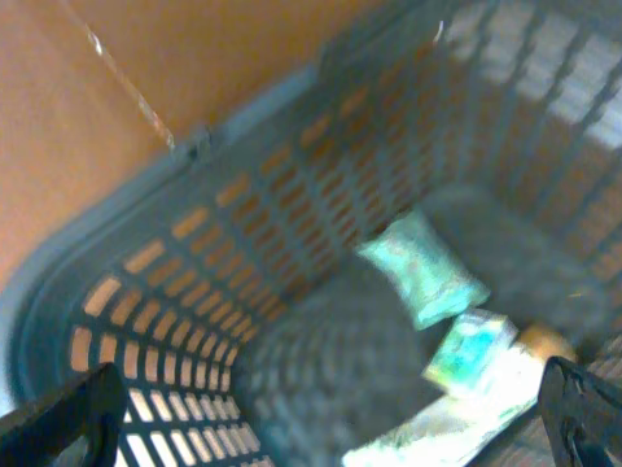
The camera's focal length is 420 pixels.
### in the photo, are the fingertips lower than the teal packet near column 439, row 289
Yes.

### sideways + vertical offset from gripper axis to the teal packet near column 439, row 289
Right by 99 millimeters, down by 154 millimeters.

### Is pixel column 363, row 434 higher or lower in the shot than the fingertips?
Lower.

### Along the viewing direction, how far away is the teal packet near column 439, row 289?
Approximately 404 millimeters.

